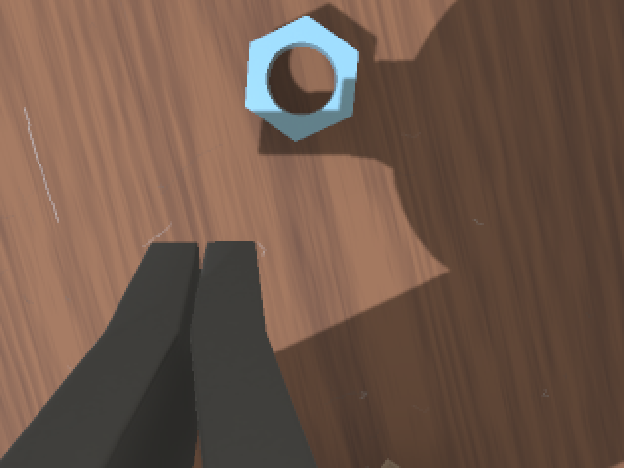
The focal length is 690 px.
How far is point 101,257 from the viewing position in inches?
7.20

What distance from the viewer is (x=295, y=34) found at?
0.159 m

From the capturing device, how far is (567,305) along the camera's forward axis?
0.186 meters

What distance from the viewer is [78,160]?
0.178 metres

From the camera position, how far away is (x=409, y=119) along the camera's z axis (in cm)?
17.6

